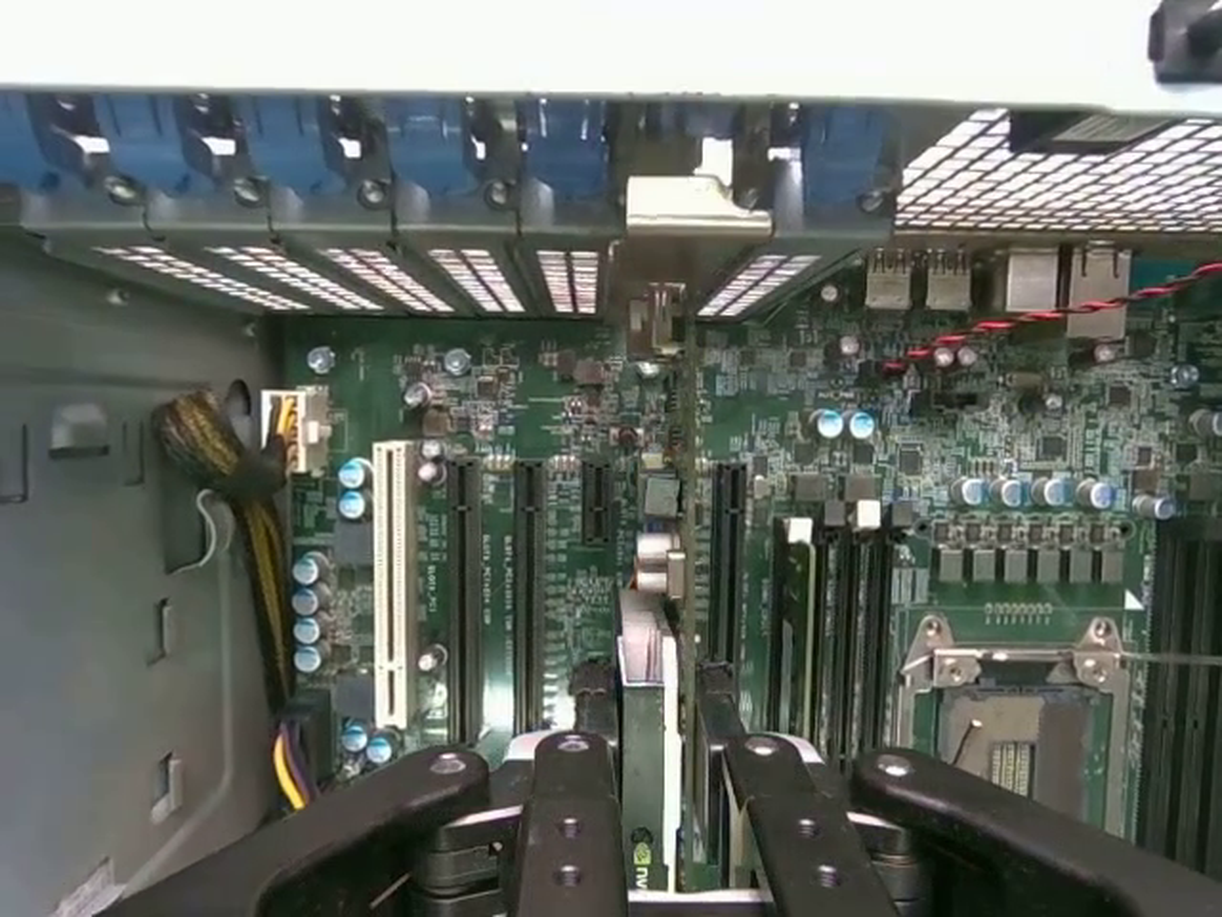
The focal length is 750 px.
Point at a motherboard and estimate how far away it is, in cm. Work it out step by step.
Pixel: (927, 511)
Edges: (293, 498), (1156, 561)
Span in the image = sqrt((1156 - 293)^2 + (561 - 498)^2) = 865 px
Physical span ≈ 27.5 cm
Distance from the camera = focal length * physical span / span in the image = 750 * 27.5 / 865 = 23.8 cm
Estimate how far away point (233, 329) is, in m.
0.209
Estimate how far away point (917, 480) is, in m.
0.236
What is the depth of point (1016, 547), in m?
0.237
